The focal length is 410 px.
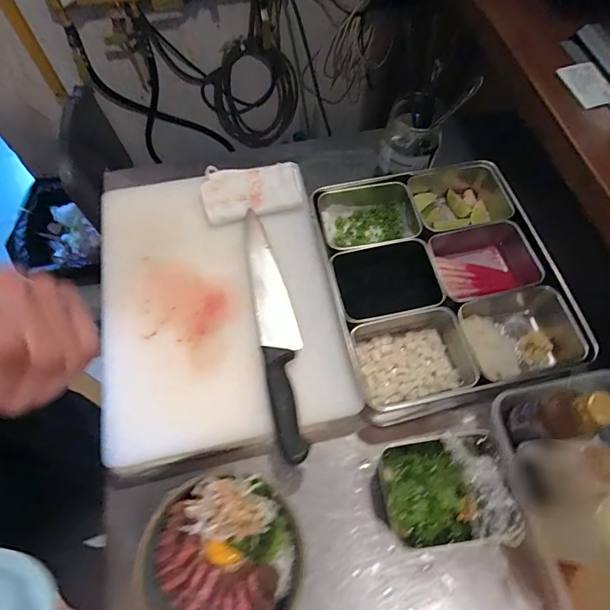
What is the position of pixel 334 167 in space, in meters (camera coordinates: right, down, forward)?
(0.053, -0.248, 0.738)

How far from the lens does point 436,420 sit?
20.55 inches

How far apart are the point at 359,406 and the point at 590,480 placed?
0.229 meters

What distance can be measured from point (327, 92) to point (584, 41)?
0.802m

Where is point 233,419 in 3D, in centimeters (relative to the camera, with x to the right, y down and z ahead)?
(-8.3, 13.3, 47.6)

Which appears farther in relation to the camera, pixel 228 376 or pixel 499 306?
pixel 499 306

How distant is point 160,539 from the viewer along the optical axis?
41.3 cm

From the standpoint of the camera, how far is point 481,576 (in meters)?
0.449

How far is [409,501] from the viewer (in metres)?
0.454

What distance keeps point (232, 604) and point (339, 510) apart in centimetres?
14.9

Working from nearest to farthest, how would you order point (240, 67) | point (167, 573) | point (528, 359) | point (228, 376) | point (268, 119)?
1. point (167, 573)
2. point (228, 376)
3. point (528, 359)
4. point (240, 67)
5. point (268, 119)

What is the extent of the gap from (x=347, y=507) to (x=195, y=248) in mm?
395

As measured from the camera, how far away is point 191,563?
1.341 feet

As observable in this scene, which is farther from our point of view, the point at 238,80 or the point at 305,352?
the point at 238,80

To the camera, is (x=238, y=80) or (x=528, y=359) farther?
(x=238, y=80)

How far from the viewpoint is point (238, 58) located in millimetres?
1102

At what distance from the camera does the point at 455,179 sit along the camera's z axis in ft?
2.200

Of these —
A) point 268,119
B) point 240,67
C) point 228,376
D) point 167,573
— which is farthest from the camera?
point 268,119

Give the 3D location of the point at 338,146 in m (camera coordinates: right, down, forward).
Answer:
(0.061, -0.285, 0.737)

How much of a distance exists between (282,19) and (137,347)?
0.894 meters

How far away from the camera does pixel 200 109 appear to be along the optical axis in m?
1.236

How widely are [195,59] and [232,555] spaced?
3.761 ft

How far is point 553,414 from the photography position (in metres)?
0.424
